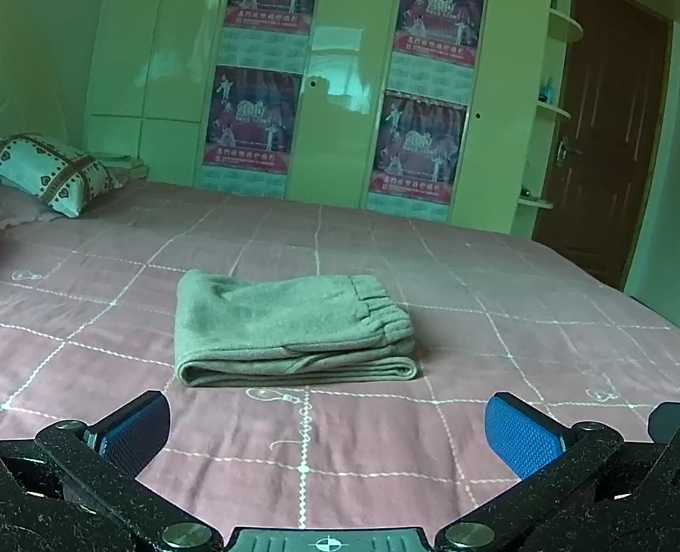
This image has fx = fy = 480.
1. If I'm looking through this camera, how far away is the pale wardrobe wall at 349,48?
1.93 meters
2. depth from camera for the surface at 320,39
1.91 meters
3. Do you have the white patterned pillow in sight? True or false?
true
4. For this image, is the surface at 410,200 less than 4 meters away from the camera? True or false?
true
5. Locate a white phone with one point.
There isn't a white phone in this view.
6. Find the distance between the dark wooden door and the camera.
2.47 meters
